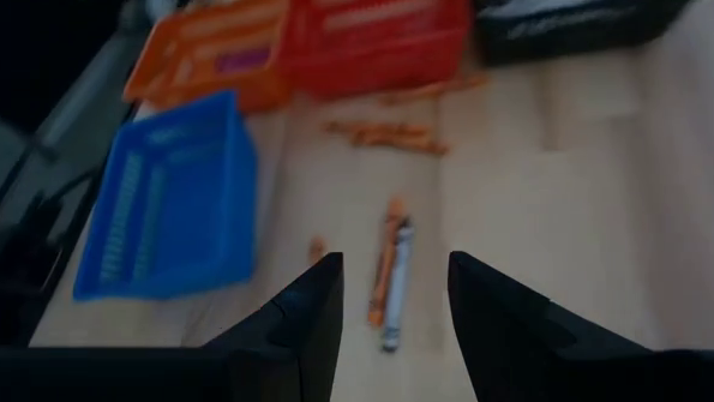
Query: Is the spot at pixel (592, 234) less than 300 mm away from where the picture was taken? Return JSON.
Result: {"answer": true}
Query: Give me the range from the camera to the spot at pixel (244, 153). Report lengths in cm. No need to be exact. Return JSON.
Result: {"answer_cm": 31}
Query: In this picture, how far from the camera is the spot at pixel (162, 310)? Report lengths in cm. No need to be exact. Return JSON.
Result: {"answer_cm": 30}
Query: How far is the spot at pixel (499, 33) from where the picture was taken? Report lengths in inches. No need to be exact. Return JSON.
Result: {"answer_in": 11}
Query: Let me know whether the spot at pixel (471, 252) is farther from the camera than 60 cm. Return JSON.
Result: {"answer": false}
